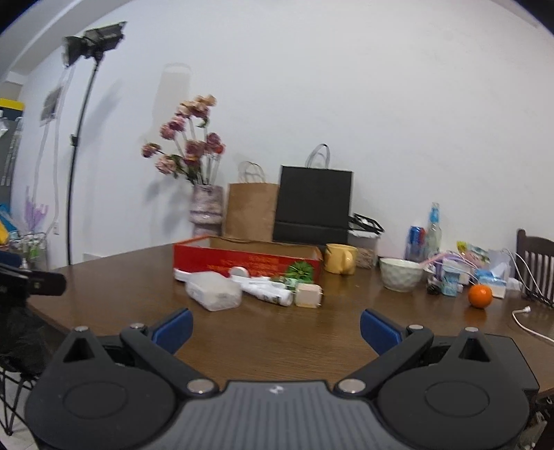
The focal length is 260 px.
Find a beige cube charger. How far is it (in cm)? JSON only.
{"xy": [307, 295], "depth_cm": 44.5}
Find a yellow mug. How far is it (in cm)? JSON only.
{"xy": [341, 258], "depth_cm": 72.4}
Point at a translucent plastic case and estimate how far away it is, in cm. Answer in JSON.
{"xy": [213, 290], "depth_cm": 39.1}
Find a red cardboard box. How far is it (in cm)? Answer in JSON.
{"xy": [242, 260], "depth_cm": 54.3}
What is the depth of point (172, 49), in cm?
100.1
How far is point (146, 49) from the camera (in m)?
1.029
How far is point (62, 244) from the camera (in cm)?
131.7
